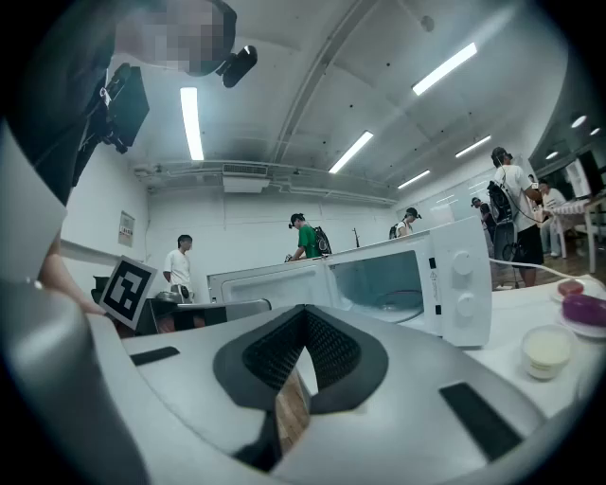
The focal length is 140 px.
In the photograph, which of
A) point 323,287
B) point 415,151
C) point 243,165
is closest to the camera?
point 323,287

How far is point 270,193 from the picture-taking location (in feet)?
11.961

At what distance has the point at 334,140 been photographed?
295.3cm

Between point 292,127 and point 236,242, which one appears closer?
point 292,127

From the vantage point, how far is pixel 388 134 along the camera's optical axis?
2.791 m

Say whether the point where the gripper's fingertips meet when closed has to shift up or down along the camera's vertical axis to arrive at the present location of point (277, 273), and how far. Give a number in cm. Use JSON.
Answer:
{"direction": "down", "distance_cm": 4.6}

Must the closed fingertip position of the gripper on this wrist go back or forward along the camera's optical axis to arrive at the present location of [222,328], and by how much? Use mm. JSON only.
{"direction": "back", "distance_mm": 42}

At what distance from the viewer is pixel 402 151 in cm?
336.2

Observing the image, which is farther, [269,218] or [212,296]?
[269,218]

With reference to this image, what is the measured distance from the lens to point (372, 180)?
15.327 feet

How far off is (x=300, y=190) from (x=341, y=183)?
1421 mm

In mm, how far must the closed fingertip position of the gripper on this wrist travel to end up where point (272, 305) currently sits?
308

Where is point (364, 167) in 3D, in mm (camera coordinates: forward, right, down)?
(4035, 1839, -2227)

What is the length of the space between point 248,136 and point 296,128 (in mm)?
953

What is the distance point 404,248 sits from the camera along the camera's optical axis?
0.280m

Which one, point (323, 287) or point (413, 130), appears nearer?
point (323, 287)

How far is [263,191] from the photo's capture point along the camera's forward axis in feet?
11.765

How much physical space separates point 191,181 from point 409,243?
13.606 feet

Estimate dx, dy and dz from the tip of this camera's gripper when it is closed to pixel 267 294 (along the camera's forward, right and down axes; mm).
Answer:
(265, -98, 102)

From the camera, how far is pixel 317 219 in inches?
156.71

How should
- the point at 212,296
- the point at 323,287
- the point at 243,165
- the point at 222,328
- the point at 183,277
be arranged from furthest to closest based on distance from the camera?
the point at 243,165
the point at 183,277
the point at 323,287
the point at 212,296
the point at 222,328

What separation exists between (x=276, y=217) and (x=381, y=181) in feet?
13.691

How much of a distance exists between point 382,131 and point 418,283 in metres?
3.843

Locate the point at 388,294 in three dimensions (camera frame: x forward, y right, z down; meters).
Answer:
(0.508, 0.336, 0.227)

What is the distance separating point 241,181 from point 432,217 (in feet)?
19.522

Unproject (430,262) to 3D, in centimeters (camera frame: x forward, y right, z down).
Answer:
(23.6, 25.6, 5.1)

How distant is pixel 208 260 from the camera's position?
8.947 ft
